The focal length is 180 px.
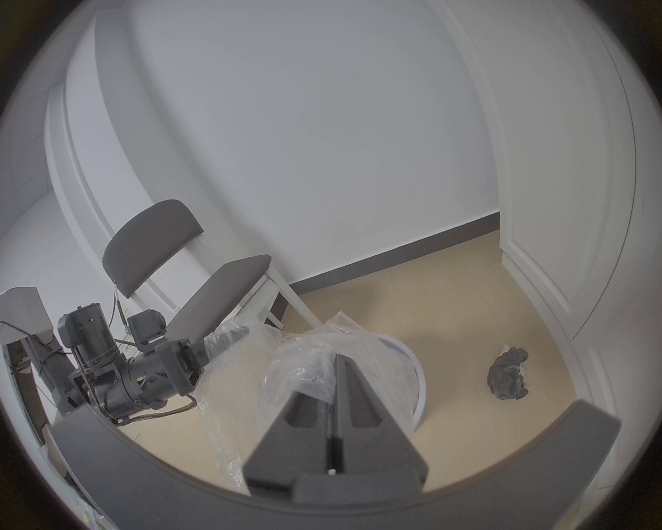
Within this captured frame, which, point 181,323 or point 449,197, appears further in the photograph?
point 449,197

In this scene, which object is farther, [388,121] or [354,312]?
[354,312]

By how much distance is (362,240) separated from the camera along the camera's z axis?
0.785 m

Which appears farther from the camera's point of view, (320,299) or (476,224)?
(320,299)

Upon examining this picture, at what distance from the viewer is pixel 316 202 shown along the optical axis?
0.707 m

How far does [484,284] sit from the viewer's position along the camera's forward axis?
512 mm

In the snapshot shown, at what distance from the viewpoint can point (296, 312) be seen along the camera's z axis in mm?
938

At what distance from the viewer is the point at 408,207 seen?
665 mm

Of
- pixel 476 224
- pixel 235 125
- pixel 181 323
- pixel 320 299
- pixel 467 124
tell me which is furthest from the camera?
pixel 320 299

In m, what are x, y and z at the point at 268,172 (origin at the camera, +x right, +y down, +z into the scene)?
(-0.258, -0.376, 0.649)

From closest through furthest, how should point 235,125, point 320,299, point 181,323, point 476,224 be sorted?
point 181,323
point 235,125
point 476,224
point 320,299

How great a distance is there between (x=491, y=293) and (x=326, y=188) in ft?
2.340

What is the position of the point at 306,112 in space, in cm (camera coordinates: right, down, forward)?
(-9.2, -53.5, 50.1)

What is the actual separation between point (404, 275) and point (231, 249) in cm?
81.8

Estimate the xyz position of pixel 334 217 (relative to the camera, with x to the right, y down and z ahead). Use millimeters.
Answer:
(10, -203, 737)

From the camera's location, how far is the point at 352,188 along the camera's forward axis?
2.144ft

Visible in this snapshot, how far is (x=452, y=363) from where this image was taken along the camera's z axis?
0.400 meters

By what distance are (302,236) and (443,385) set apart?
76.7 cm

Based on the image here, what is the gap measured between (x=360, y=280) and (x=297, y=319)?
0.381 m

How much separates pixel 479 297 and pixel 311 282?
77.3 cm

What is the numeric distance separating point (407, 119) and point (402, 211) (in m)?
0.345

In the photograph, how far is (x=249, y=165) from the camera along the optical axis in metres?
0.636

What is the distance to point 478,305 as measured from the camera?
1.561 feet
